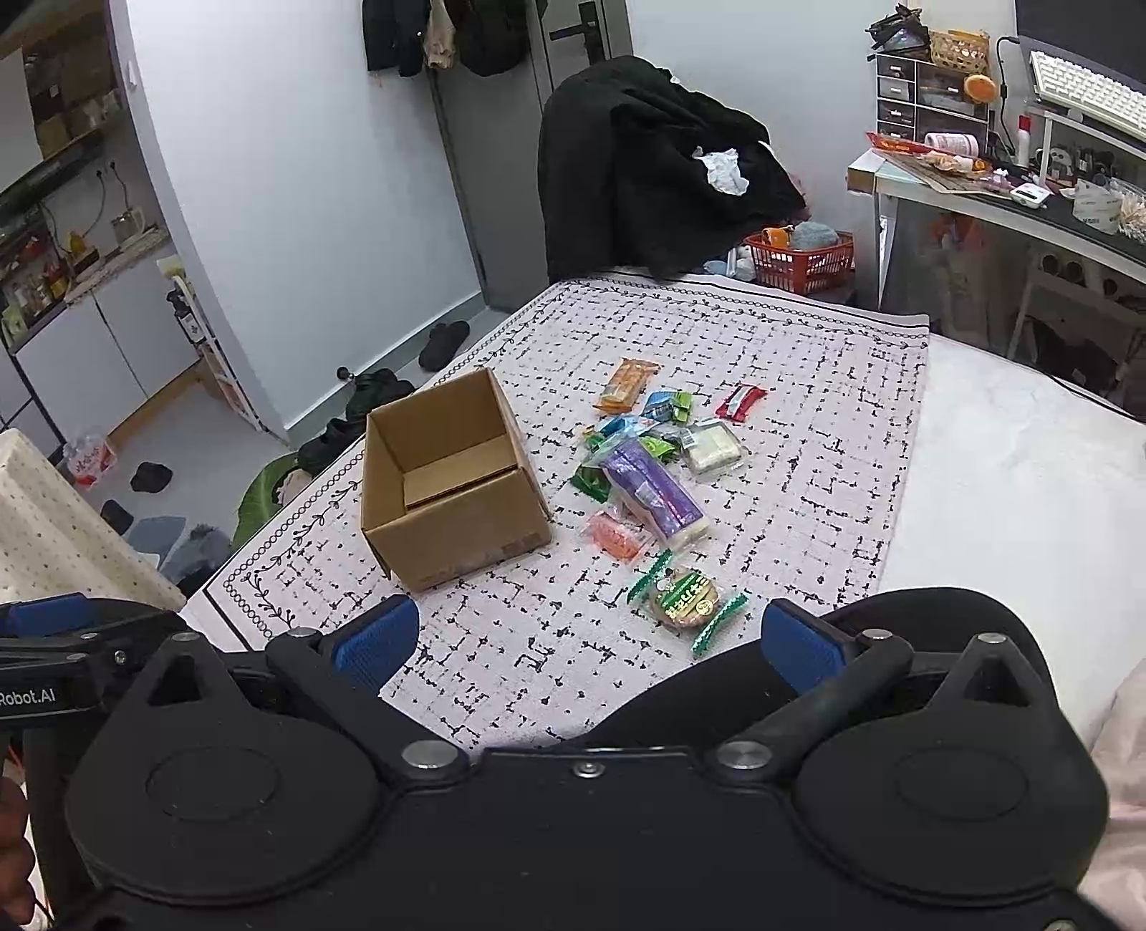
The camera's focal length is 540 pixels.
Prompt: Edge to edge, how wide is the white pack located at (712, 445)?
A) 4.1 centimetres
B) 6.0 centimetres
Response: B)

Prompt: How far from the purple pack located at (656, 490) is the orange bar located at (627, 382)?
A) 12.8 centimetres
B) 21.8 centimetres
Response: B)

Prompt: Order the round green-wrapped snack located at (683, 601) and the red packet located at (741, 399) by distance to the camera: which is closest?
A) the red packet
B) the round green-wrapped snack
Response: B)

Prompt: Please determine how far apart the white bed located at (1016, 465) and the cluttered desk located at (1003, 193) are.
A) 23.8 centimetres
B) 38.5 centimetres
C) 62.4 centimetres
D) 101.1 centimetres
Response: B)

